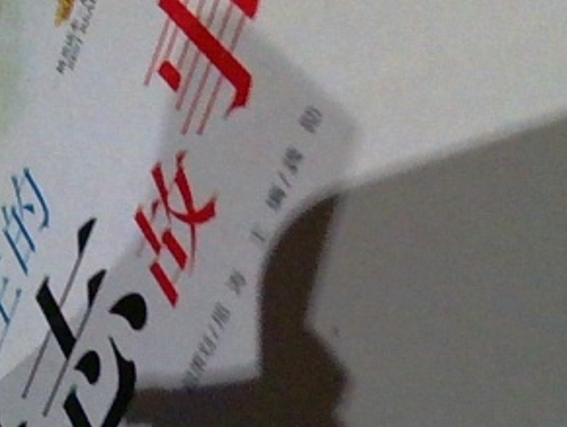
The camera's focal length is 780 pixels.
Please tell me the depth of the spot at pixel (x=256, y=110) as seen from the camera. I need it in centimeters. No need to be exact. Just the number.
7
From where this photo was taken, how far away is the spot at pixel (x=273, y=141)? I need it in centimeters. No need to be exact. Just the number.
7
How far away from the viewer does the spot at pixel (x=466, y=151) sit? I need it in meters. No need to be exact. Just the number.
0.06
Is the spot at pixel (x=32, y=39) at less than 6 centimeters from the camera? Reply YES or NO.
NO.
